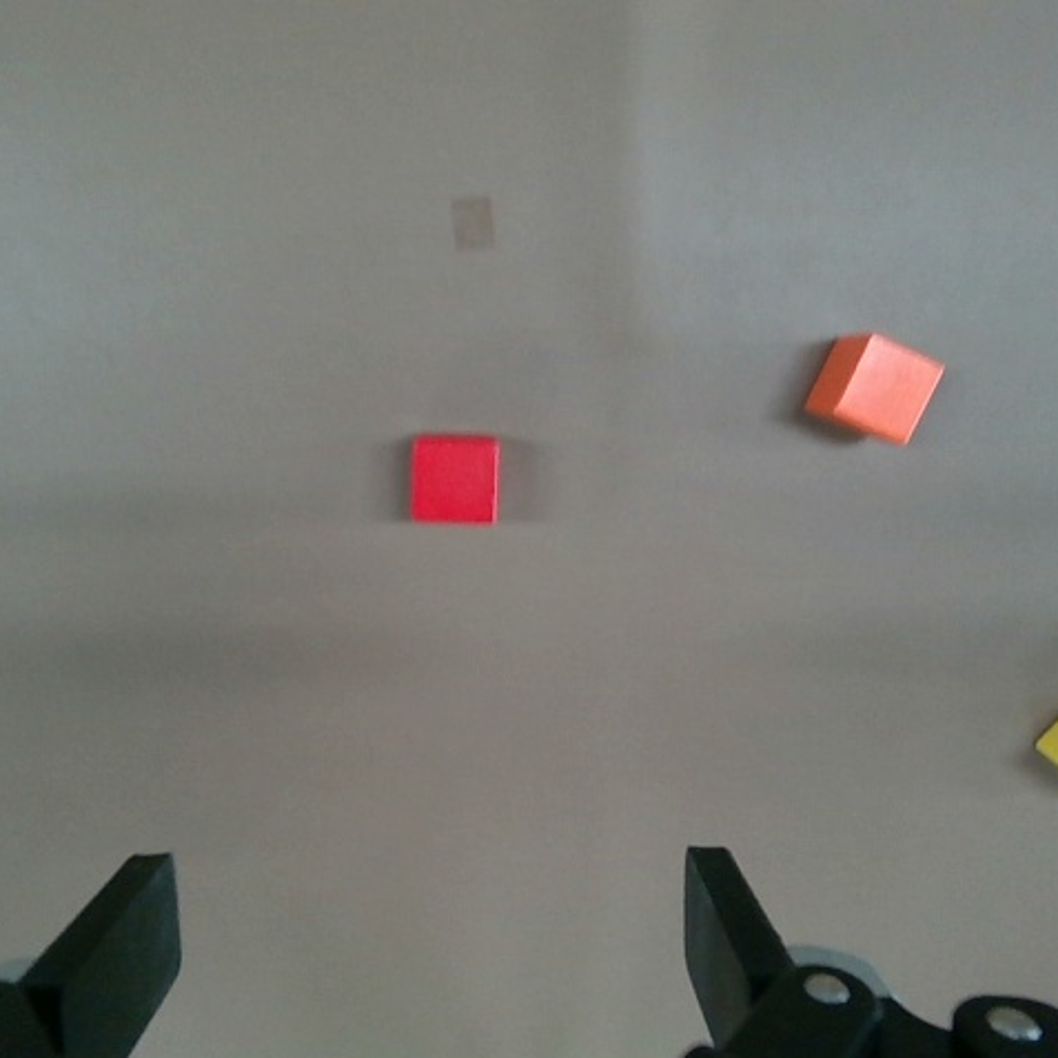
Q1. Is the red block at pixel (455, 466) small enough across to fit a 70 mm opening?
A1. yes

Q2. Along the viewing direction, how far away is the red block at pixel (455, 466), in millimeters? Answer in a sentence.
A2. I'd say 495 mm.

